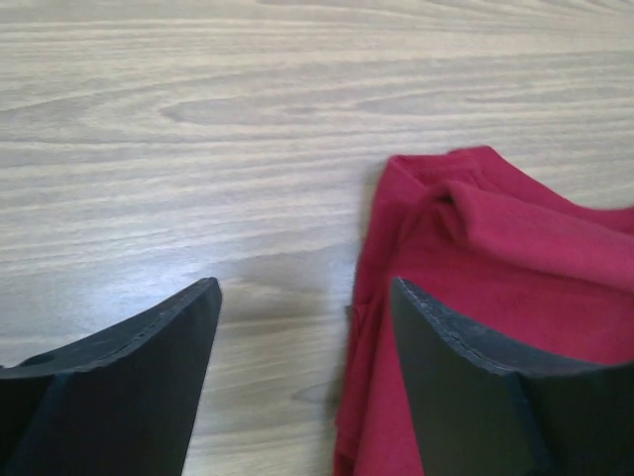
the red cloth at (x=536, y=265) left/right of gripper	Right
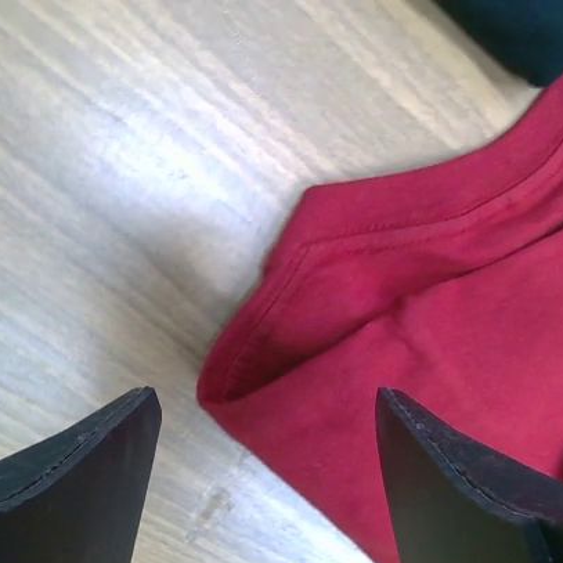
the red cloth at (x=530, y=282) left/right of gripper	Right
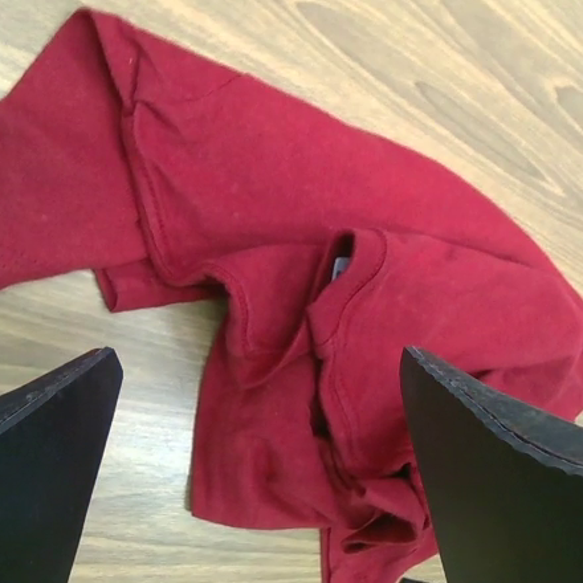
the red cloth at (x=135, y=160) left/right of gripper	Left
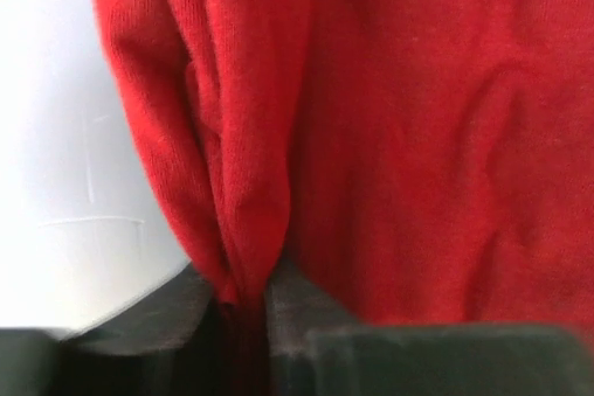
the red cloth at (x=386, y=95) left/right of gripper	Right
